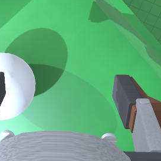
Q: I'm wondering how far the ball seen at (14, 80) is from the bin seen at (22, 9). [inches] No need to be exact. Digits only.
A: 4
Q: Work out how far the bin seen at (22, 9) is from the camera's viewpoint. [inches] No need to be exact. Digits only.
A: 9
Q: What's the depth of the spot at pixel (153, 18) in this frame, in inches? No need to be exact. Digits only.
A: 9
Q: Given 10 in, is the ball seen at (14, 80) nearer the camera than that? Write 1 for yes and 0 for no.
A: 1
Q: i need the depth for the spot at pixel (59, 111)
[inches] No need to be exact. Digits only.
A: 9
